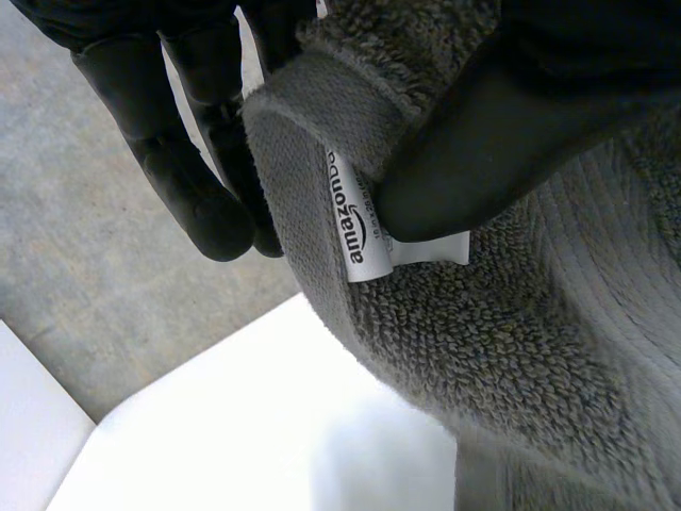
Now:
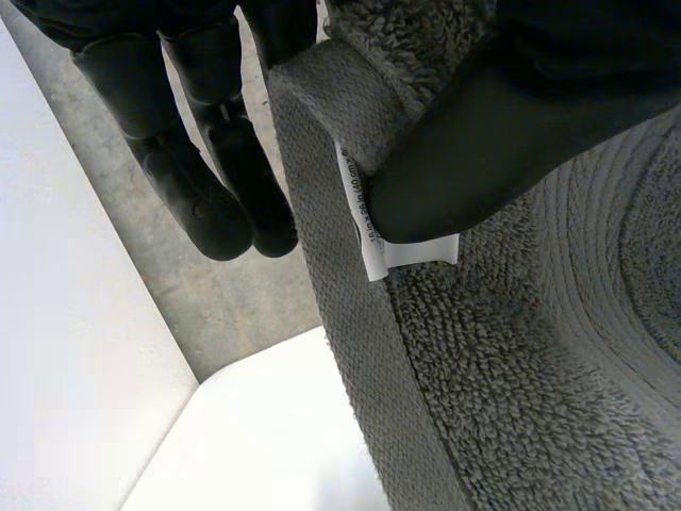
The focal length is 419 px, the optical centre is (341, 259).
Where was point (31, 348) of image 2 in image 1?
out of view
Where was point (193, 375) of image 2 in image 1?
[86, 416]
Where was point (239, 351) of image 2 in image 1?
[137, 382]
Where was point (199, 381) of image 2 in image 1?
[95, 421]
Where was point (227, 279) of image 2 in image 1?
[110, 310]
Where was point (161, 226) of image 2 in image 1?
[22, 264]
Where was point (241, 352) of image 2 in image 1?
[138, 383]
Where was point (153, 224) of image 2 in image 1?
[13, 262]
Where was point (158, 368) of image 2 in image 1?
[39, 421]
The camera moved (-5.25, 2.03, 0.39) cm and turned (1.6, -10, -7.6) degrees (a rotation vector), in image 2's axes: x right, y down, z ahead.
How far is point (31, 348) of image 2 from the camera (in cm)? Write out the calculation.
Match in image 1: out of view, so can't triangulate
Depth by eye ≈ 36.1 cm
